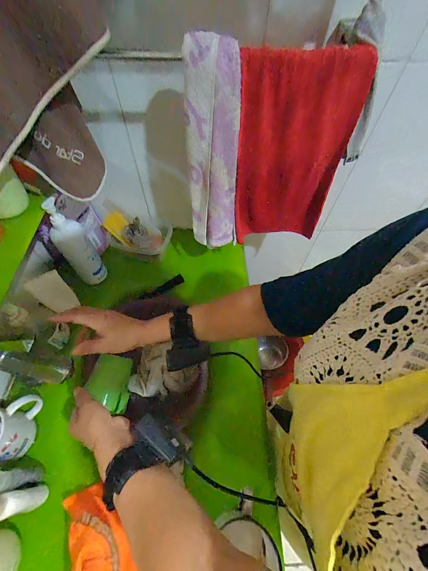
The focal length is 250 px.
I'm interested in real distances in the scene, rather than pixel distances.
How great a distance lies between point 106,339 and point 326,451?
32.0cm

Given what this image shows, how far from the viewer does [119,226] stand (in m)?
0.644

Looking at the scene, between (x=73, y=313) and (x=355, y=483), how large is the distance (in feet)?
1.286

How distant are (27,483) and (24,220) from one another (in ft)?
1.423

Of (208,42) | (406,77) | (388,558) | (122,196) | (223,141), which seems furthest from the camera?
(122,196)

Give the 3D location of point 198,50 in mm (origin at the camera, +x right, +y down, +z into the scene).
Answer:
(-20, -304, 324)

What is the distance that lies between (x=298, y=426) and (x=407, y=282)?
187 millimetres

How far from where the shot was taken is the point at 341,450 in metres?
0.214

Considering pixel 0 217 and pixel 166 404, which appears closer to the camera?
pixel 0 217

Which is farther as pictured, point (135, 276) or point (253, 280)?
point (253, 280)

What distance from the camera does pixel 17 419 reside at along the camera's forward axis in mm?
439

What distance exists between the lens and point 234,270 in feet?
2.197

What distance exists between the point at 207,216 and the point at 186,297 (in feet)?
0.718

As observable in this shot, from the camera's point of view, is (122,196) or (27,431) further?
(122,196)

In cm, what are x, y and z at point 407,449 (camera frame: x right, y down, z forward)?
(12.6, 10.6, 16.3)

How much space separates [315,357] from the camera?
0.273 metres

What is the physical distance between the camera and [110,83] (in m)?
0.433

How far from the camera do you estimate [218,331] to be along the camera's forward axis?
16.03 inches

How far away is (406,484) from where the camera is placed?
0.527 ft

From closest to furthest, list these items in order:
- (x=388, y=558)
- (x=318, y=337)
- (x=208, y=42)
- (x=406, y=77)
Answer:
(x=388, y=558) → (x=318, y=337) → (x=208, y=42) → (x=406, y=77)

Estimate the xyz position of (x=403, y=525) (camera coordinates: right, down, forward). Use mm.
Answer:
(111, 141, 147)

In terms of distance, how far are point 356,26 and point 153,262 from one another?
0.533 m

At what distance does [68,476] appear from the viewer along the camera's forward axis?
1.498ft
